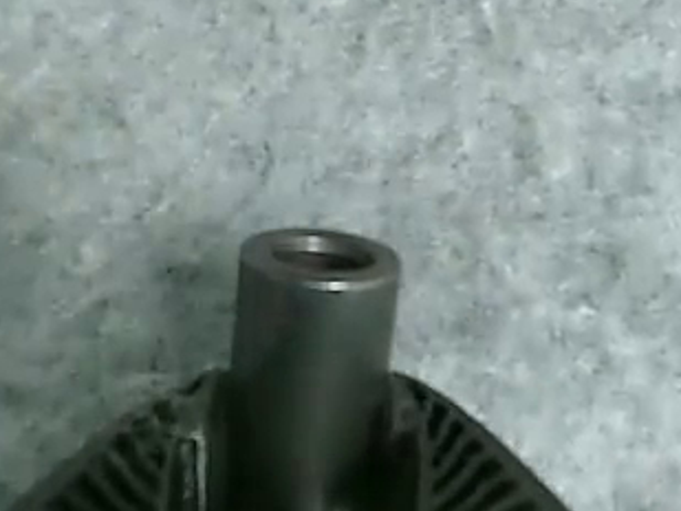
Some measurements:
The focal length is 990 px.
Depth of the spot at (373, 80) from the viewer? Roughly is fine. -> 18 cm
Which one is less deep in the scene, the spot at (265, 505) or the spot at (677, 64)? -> the spot at (265, 505)
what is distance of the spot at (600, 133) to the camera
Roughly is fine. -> 17 cm
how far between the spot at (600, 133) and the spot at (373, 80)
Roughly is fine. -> 4 cm
